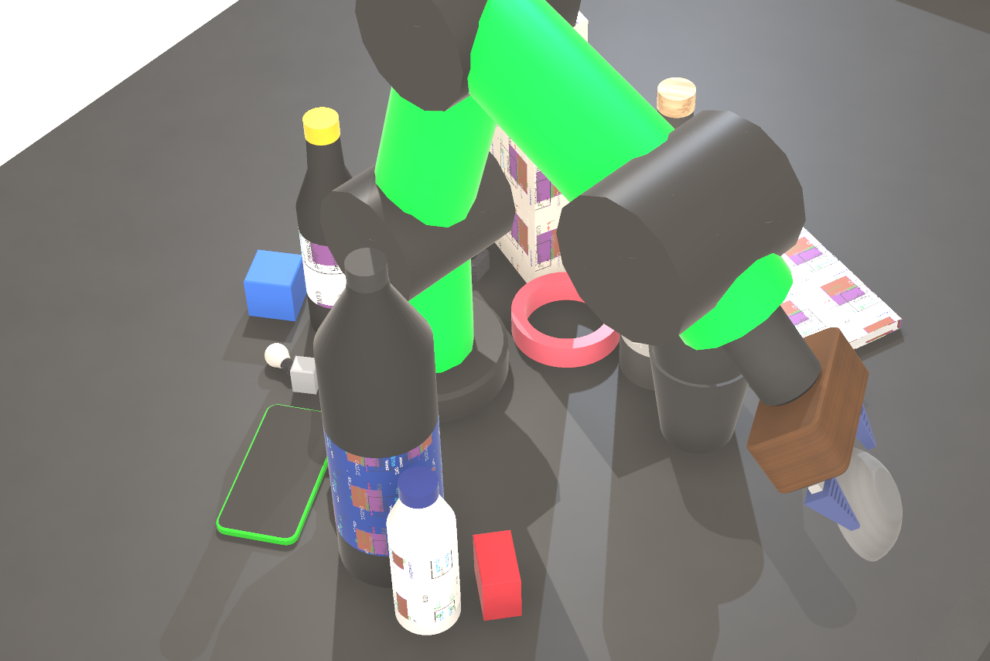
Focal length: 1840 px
**Question:** Quick sanity check: the phone at [277, 477] more than 70 cm out from the camera?
**Answer:** yes

**Question:** Is the cube at [275, 285] or the bottle at [374, 408] the nearer one?
**Answer:** bottle

**Question:** Which one's nearer, the point at [434, 497] or the point at [454, 477]?
**Answer:** point at [434, 497]

